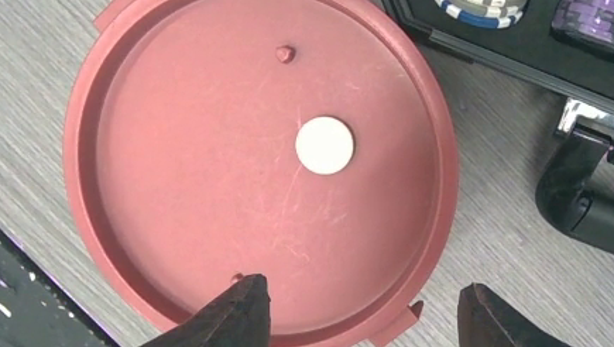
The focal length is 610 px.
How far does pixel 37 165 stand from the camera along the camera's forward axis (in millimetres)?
353

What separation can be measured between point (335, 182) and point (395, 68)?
4.6 centimetres

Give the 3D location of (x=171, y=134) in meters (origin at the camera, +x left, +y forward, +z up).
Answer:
(0.050, 0.236, 0.014)

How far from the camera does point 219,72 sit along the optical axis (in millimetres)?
229

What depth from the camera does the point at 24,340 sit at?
370mm

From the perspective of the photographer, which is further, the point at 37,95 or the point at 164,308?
the point at 37,95

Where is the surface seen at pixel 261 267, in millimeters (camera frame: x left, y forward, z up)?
(17, 237, -36)

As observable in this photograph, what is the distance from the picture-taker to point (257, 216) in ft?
0.77

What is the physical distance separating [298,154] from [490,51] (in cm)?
9.0

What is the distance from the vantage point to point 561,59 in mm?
239

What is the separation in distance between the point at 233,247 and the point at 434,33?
0.385 ft

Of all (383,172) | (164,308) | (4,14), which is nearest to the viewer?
(383,172)

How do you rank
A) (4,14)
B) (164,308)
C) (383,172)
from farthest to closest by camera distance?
(4,14)
(164,308)
(383,172)

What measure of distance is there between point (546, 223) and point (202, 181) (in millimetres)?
174

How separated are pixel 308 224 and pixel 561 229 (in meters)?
0.13

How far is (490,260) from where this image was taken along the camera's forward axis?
30.8cm

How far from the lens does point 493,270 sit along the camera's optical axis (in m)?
0.31

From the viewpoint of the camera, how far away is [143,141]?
239 millimetres

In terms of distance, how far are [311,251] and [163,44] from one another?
9.3 cm

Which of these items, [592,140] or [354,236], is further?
[592,140]

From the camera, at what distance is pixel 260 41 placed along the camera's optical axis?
0.734ft

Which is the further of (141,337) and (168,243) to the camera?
(141,337)

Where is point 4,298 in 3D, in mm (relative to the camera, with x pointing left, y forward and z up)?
(174, 369, -73)
